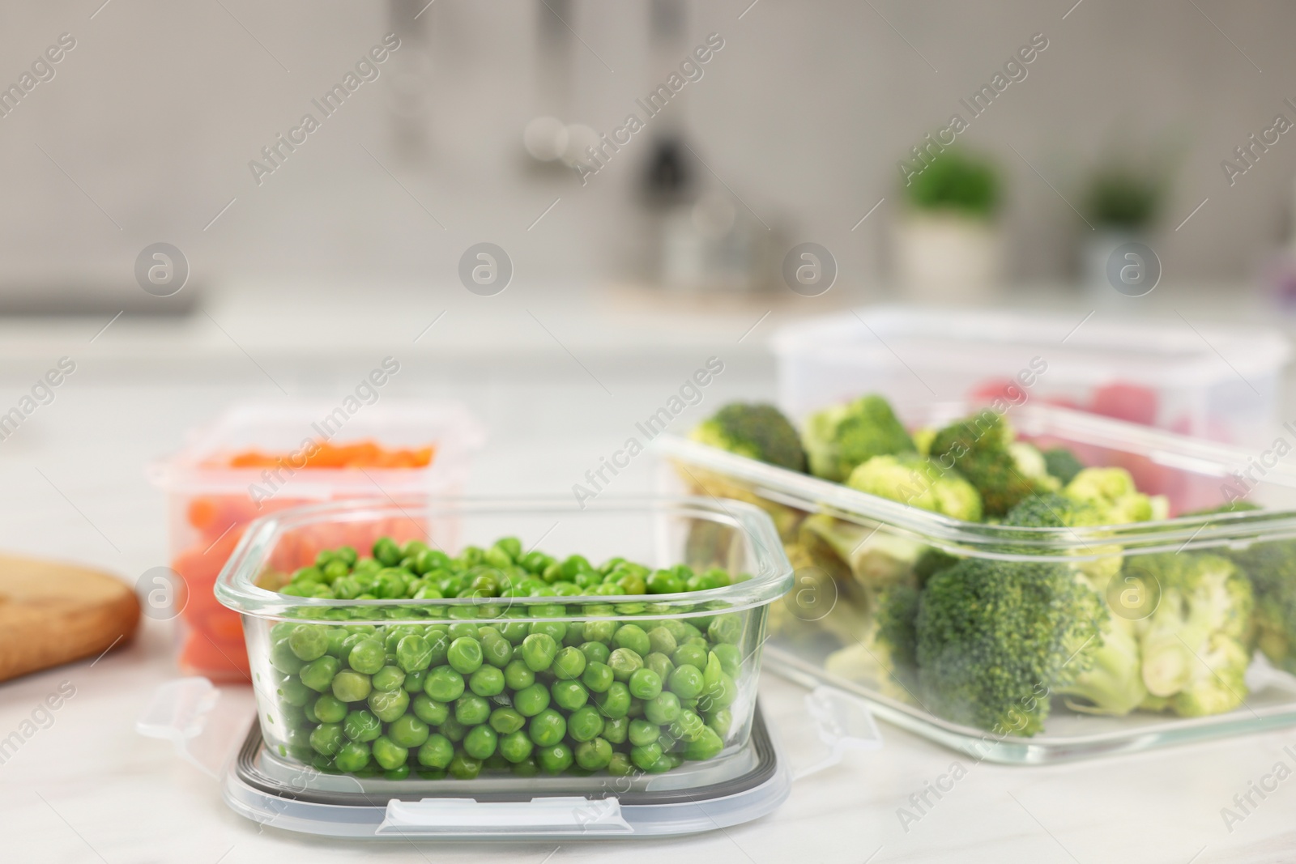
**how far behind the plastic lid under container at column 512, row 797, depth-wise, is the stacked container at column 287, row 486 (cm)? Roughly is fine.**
12 cm farther.

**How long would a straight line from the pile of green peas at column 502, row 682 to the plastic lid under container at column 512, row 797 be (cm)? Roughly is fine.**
3 cm or so.

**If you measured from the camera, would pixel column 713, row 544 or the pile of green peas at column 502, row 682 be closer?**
The pile of green peas at column 502, row 682 is closest.

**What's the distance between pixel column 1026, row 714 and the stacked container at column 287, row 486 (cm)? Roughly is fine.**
Somewhere around 26 cm.

